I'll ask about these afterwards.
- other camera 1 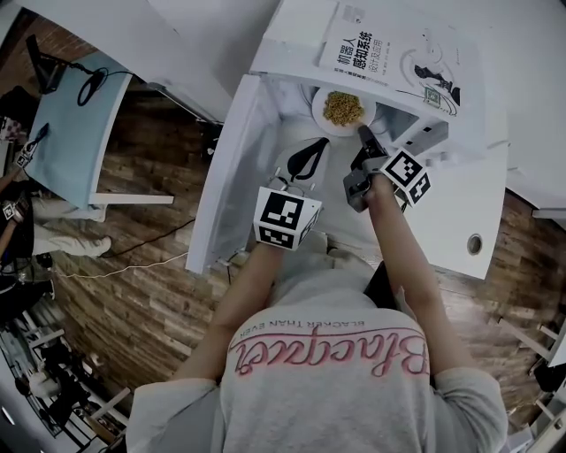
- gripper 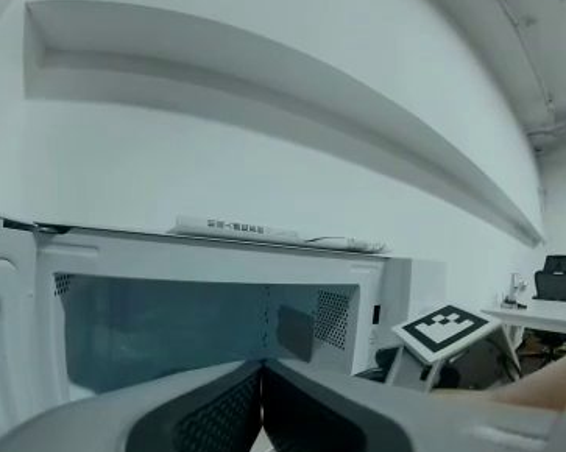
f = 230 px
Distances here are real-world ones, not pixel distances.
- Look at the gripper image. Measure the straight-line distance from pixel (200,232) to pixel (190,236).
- 0.8cm
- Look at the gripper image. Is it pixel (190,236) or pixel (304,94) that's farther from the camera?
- pixel (304,94)
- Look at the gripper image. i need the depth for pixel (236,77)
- 58.2cm
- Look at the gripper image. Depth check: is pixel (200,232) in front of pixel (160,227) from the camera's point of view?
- yes
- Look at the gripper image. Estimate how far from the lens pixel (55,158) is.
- 36.8cm
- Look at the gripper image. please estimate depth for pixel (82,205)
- 39.1cm
